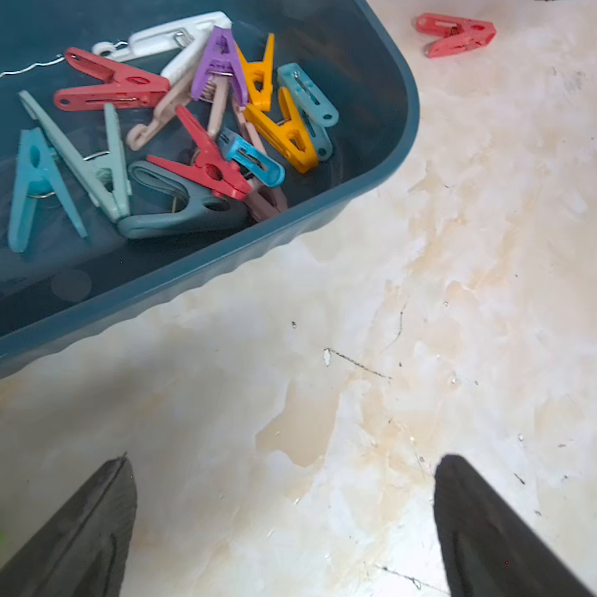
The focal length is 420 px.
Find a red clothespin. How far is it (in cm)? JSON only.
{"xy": [456, 33], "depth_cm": 29.4}
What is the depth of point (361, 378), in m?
0.200
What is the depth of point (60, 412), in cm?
17.2
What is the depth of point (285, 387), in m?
0.192
